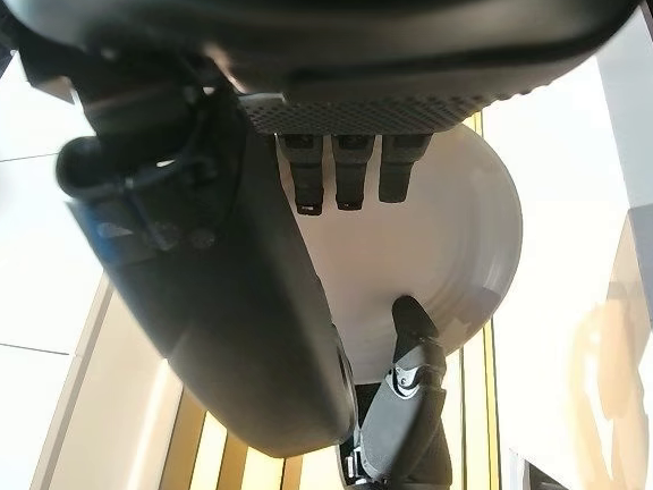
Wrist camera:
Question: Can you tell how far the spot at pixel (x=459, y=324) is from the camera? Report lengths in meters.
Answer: 0.239 meters

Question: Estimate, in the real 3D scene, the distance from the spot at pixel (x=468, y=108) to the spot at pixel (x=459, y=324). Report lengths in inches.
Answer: 7.8 inches

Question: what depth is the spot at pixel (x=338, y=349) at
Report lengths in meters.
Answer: 0.085 meters

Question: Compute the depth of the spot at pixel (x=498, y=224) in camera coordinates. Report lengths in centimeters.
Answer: 21.7 centimeters

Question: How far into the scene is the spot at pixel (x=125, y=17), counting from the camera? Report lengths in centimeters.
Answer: 4.3 centimeters

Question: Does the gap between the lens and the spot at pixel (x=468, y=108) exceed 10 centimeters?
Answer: No

